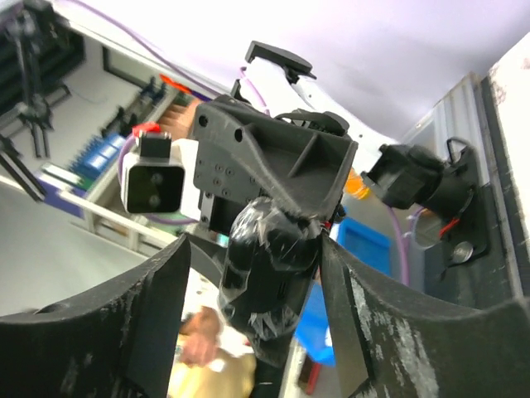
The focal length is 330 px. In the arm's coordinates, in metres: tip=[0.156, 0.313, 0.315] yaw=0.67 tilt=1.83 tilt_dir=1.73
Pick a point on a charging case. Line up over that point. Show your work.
Charging case: pixel (269, 290)
Where the gripper would land: (253, 243)
Error right in the image ~ -0.010 m, after correcting for the viewing angle (in raw pixels, the point is right of the landing spot)
Error up in the image ~ -0.015 m
Image right, in the arm's axes = (cos(yaw), sin(yaw)) = (cos(0.67), sin(0.67)) = (0.784, 0.621)
Image up, in the arm's axes = (-sin(yaw), cos(yaw)) = (-0.621, 0.784)
Move = error right * image right + error up * image up = -0.010 * (0.784, 0.621) + (-0.015) * (-0.621, 0.784) = (0.001, -0.018) m
New position = tip + move = (0.156, 0.313) + (0.001, -0.018) = (0.157, 0.295) m
Length of the move = sqrt(0.001**2 + (-0.018)**2) = 0.018 m
Lined up already (within 0.02 m)? 0.018 < 0.02, so yes
